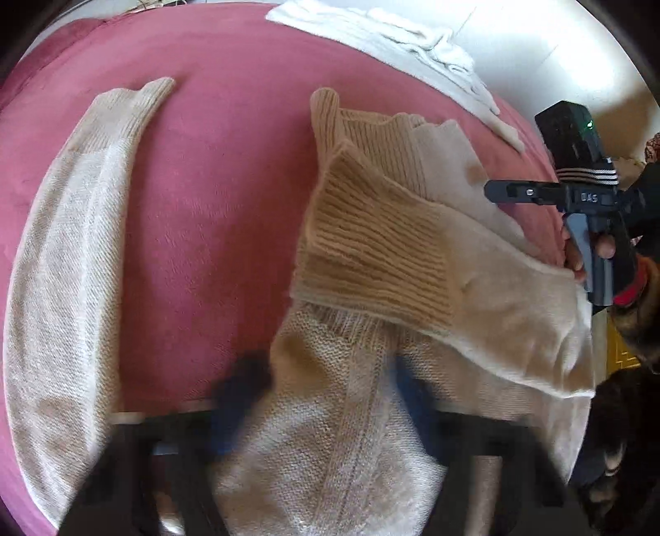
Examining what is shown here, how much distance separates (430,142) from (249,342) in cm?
19.3

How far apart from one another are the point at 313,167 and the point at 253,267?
0.252 ft

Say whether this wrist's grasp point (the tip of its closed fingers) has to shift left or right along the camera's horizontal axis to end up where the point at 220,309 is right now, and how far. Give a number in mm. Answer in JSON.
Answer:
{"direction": "left", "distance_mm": 48}

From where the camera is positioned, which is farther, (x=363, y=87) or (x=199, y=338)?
(x=363, y=87)

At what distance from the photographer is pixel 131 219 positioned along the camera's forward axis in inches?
4.55

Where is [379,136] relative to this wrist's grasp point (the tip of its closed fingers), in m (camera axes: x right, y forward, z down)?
(0.040, 0.024, -0.141)

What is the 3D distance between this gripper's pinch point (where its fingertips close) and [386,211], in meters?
0.083

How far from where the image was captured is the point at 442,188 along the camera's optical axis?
15.8cm

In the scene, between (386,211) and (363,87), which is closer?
(386,211)

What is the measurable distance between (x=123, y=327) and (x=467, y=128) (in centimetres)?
38.2

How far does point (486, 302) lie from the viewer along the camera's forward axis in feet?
0.429

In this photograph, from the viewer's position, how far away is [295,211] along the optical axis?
136 millimetres

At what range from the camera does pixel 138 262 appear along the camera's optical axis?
111 millimetres

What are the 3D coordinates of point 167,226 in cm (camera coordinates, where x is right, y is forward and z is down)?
(-8.3, 11.4, -3.2)

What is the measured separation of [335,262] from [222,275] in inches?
2.15

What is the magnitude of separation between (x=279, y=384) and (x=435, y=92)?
379 mm

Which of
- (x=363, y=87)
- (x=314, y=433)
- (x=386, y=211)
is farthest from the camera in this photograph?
(x=363, y=87)

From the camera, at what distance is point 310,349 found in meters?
0.105

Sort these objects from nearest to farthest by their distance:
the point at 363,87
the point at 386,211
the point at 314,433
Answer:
1. the point at 314,433
2. the point at 386,211
3. the point at 363,87

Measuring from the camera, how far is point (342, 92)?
185 millimetres

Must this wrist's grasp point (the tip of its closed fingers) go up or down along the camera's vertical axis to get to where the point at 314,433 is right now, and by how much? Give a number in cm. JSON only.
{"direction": "down", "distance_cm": 2.5}

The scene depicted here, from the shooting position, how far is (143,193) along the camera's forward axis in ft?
0.397

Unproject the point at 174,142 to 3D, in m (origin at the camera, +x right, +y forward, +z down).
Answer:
(-0.100, 0.129, -0.096)

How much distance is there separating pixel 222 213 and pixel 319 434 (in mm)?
116

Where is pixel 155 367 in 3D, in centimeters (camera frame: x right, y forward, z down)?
(-7.8, 9.5, 3.8)

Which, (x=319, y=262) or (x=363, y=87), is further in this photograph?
(x=363, y=87)

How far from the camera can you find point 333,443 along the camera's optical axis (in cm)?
9.1
